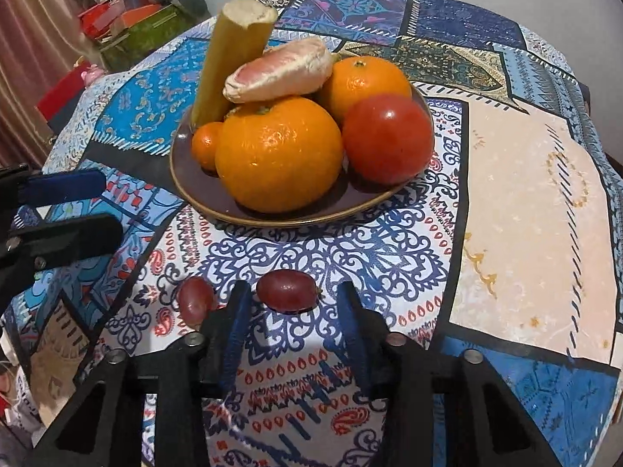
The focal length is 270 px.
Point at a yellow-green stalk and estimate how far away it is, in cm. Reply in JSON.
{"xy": [231, 61], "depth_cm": 13.1}
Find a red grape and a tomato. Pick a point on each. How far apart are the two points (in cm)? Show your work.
Red grape: at (289, 295), depth ≈ 11.5 cm
Tomato: at (388, 139), depth ≈ 11.2 cm
Gap in the image plane ≈ 8.4 cm
Depth gap = 11.5 - 11.2 = 0.3 cm
Distance = √(gap in the image plane² + depth gap²) = √(8.4² + 0.3²) = 8.4 cm
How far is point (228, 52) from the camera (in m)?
0.125
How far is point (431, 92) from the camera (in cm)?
20.1
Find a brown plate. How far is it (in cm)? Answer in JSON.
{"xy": [299, 220], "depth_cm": 13.0}
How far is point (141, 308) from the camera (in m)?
0.136
